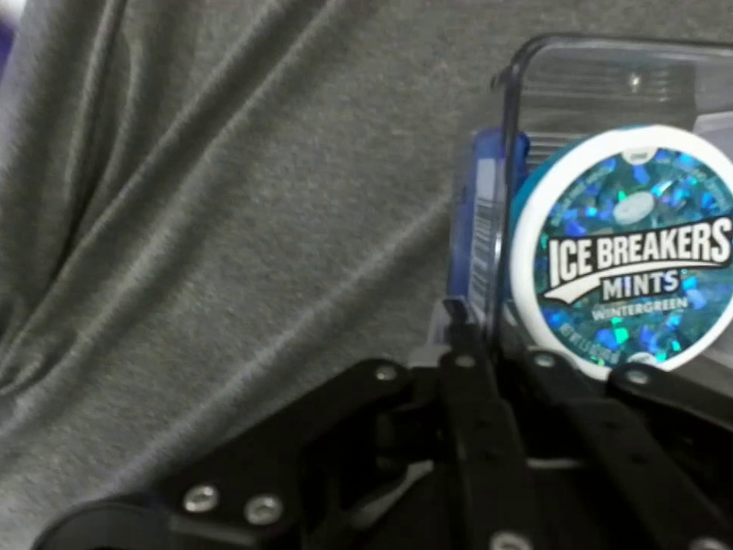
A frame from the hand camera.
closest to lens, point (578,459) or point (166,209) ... point (578,459)
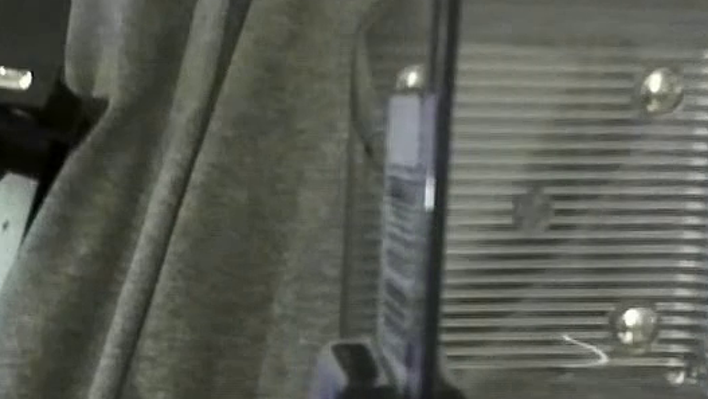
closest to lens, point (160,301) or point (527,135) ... point (527,135)
